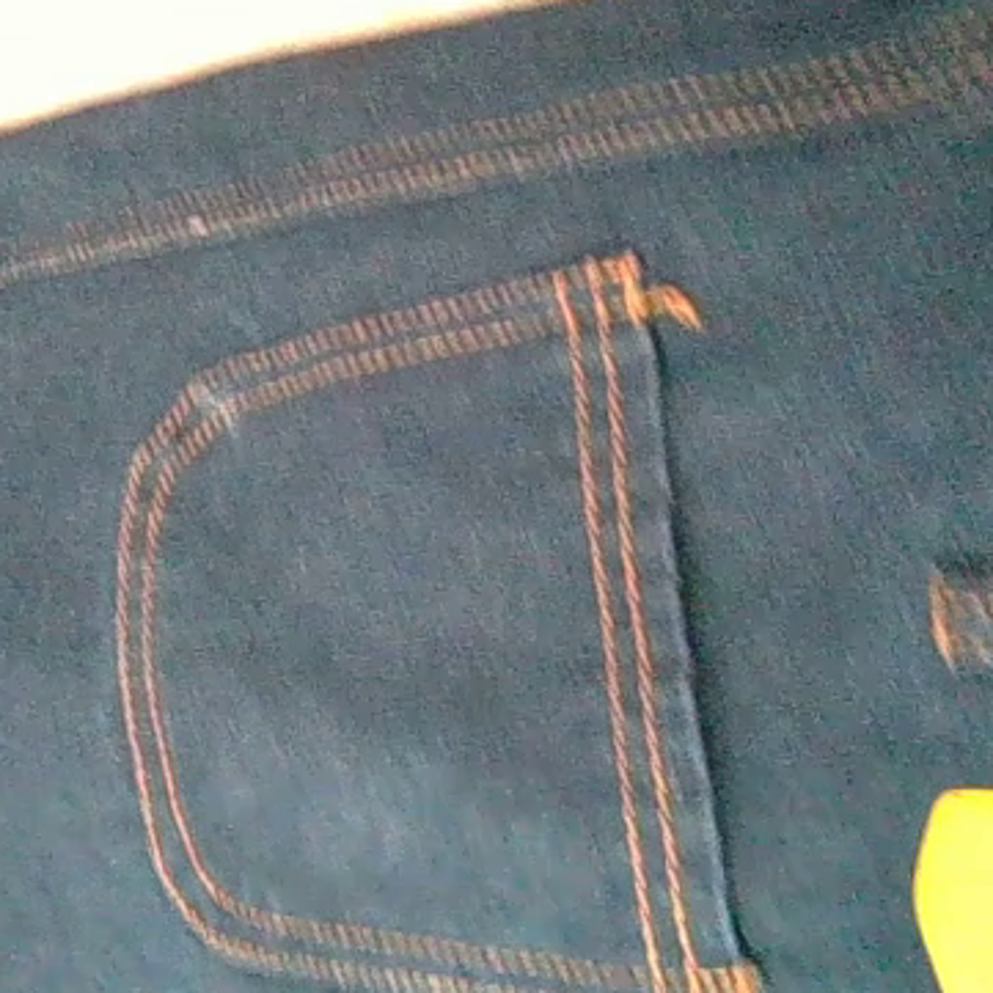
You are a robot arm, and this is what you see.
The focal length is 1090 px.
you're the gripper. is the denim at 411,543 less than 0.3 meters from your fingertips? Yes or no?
yes
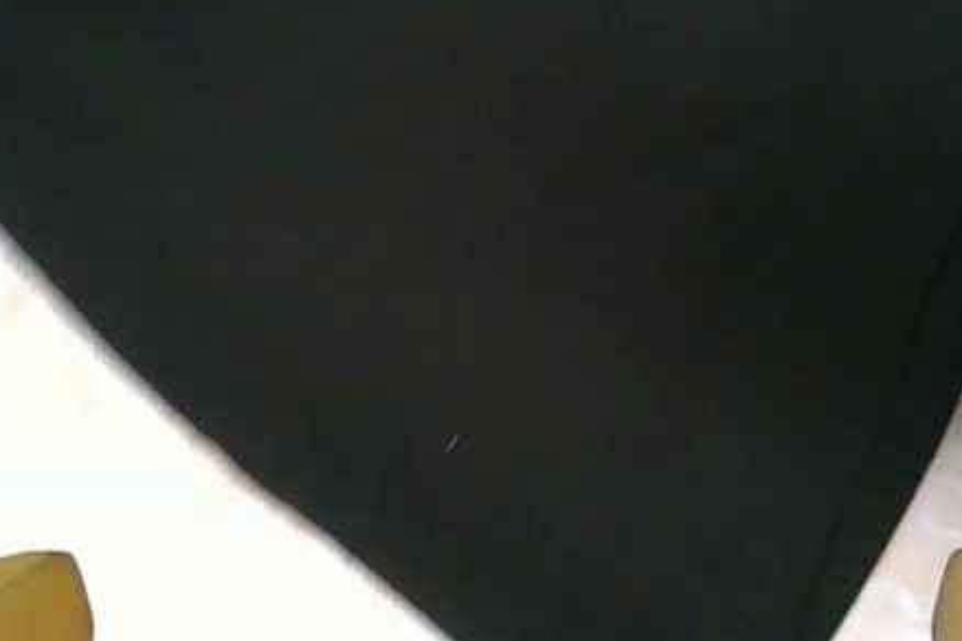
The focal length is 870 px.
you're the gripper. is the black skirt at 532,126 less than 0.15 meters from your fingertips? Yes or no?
no
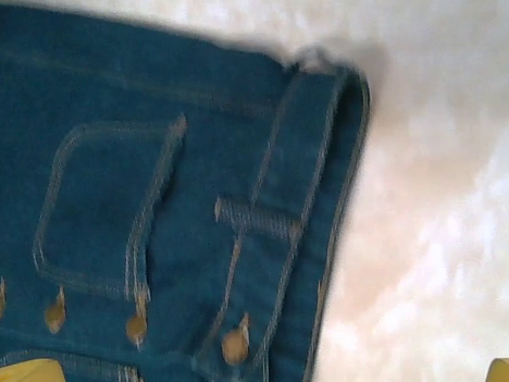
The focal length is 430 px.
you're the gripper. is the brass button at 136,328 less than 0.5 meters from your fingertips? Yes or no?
yes
